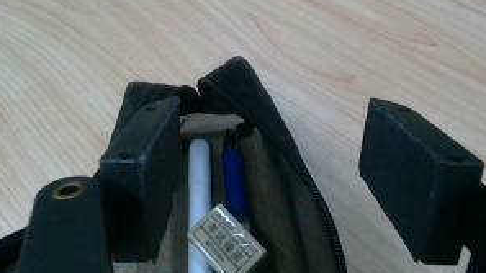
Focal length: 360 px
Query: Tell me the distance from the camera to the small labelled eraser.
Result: approx. 16.8 cm
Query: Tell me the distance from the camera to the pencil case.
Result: approx. 16.5 cm
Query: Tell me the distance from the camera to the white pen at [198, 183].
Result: approx. 19.8 cm
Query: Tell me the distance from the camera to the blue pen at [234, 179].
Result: approx. 19.8 cm
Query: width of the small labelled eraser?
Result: approx. 2.3 cm
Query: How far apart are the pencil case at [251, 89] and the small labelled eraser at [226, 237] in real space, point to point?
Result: approx. 7.1 cm
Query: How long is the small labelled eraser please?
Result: approx. 3.4 cm
